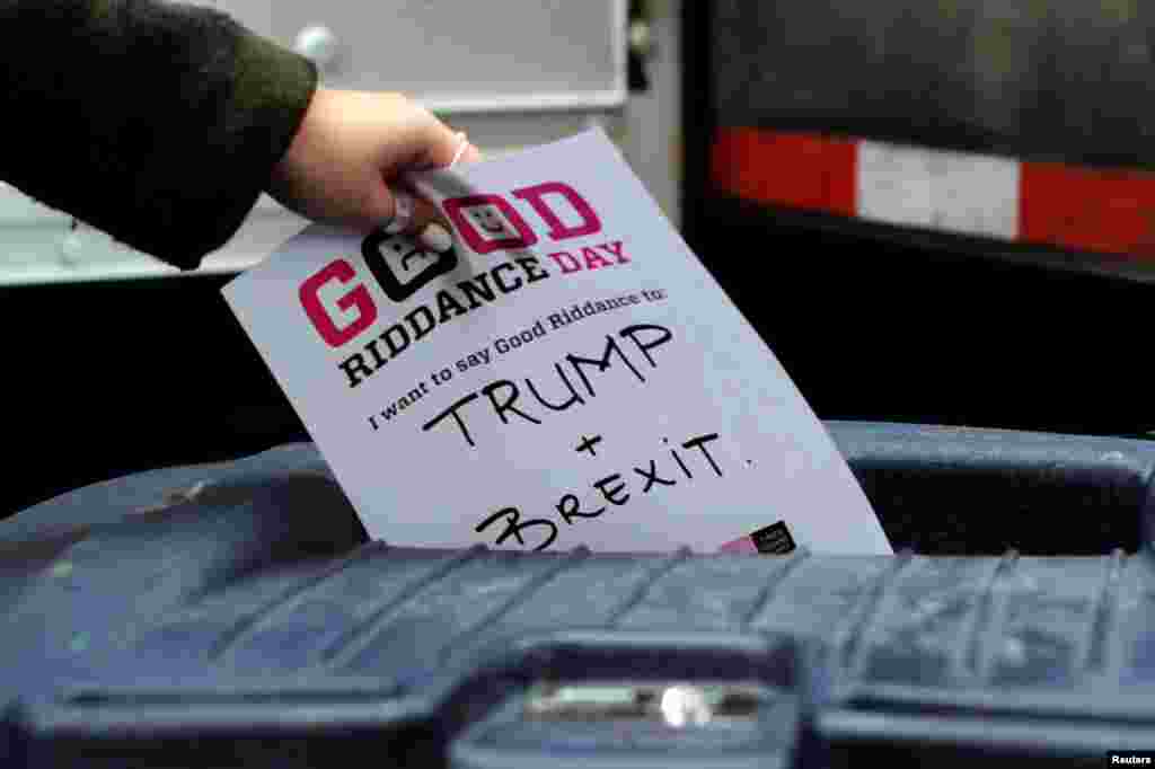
1. Camera-to-printed flyer range? Round it.
161 cm
2. Would a 10 cm slot accommodate the printed flyer widthwise? Yes or no?
no
